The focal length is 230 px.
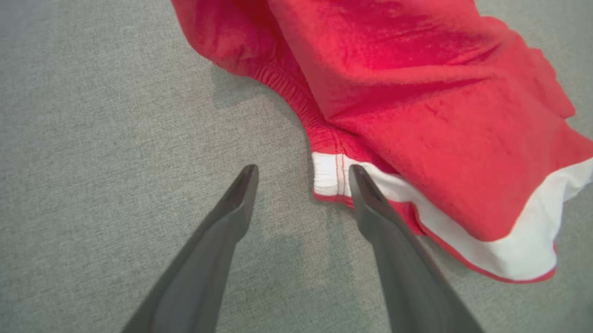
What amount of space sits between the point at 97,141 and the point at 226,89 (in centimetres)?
9.2

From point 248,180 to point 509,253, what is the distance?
0.133m

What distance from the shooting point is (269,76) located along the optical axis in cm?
15.5

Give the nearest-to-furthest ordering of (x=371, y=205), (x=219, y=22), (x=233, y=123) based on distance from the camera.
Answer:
(x=371, y=205), (x=219, y=22), (x=233, y=123)

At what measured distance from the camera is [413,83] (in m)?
0.113

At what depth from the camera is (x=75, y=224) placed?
0.427ft

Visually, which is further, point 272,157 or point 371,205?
point 272,157

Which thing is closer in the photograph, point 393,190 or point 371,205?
point 371,205

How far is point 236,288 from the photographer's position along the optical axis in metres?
0.131

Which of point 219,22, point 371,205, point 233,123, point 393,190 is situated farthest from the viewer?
point 233,123

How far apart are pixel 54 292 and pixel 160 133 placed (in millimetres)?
110

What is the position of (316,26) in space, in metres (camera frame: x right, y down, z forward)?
(0.009, -0.058, 0.098)

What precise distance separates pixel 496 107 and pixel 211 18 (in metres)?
0.157

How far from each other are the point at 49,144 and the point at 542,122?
311 mm

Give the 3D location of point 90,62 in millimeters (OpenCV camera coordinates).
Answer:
(-157, -74, 164)

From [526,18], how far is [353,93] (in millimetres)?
288

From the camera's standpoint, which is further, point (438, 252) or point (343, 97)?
point (438, 252)

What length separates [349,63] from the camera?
0.108 m

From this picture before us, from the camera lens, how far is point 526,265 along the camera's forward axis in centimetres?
11.1

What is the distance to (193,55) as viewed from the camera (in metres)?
0.173

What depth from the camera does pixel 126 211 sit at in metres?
0.135

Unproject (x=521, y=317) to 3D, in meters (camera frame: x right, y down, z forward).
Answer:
(0.165, 0.116, 0.155)

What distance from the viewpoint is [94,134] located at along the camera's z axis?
0.482ft
